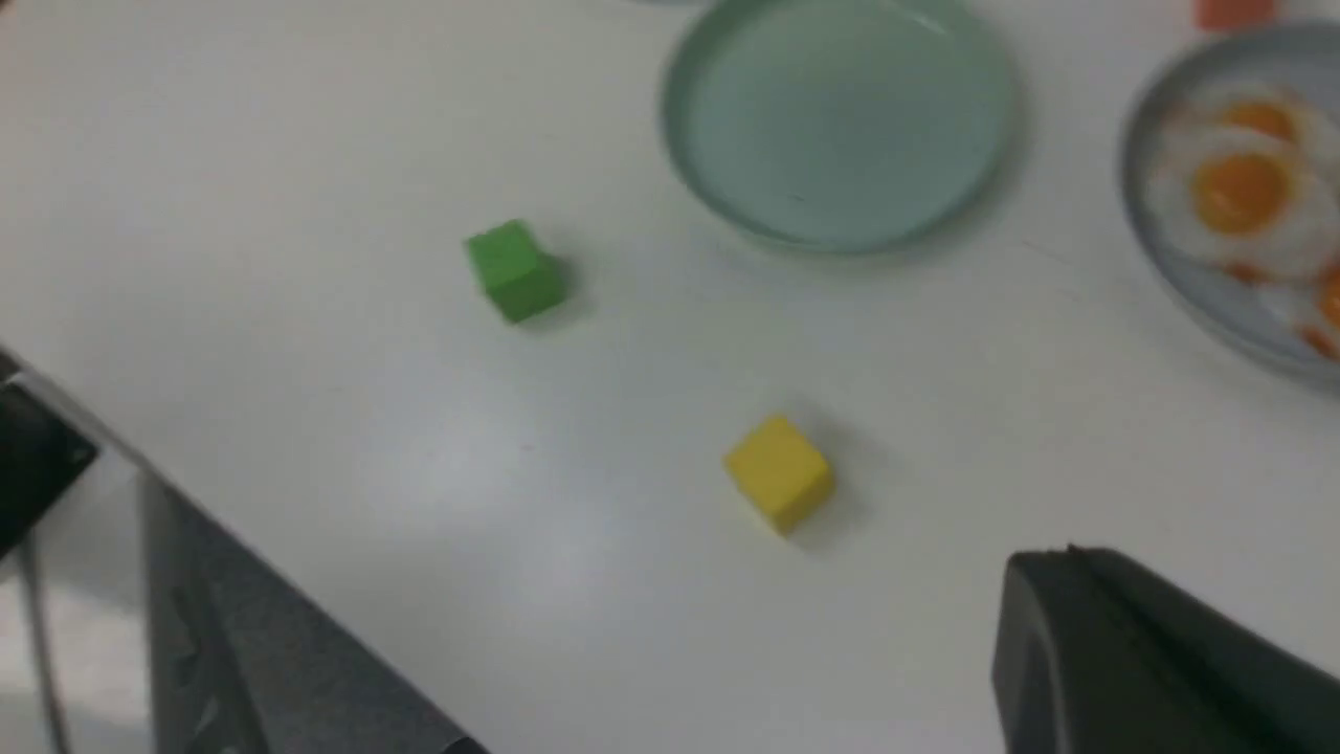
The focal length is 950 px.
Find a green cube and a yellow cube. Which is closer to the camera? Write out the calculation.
Green cube: pixel (512, 270), depth: about 49.1 cm
Yellow cube: pixel (777, 472), depth: about 42.2 cm
Depths: 42.2 < 49.1
Answer: yellow cube
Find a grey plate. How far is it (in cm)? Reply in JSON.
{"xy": [1215, 308], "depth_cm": 45.0}
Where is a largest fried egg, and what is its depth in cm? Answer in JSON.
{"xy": [1240, 194], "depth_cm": 45.2}
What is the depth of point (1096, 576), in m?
0.100
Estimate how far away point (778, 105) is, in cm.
54.5
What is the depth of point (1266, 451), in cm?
42.2
